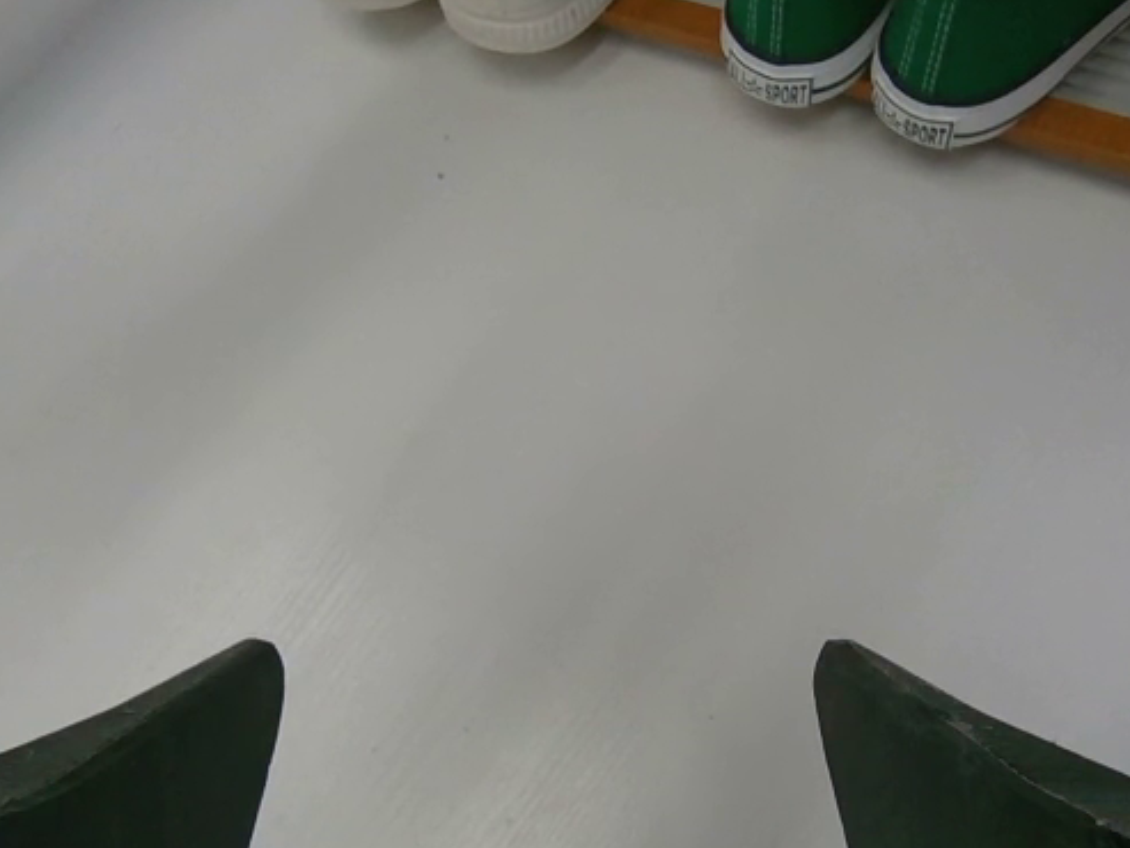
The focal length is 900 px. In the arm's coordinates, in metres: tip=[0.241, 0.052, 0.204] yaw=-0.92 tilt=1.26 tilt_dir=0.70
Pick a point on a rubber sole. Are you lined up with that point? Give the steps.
Rubber sole: at (546, 33)
Where the gripper would land if lowered vertically: (639, 796)
Error right in the image ≈ -0.028 m
Error up in the image ≈ 0.338 m
Image right, in the arm's axes = (cos(yaw), sin(yaw)) = (cos(-0.92), sin(-0.92)) = (0.606, -0.796)
Image up, in the arm's axes = (-sin(yaw), cos(yaw)) = (0.796, 0.606)
Move = error right × image right + error up × image up = -0.028 × (0.606, -0.796) + 0.338 × (0.796, 0.606) = (0.252, 0.227) m
New position = tip + move = (0.241, 0.052) + (0.252, 0.227) = (0.493, 0.279) m
Length of the move = √(0.252² + 0.227²) = 0.339 m
Lined up (within 0.02 m)? 0.339 ≥ 0.02, so no
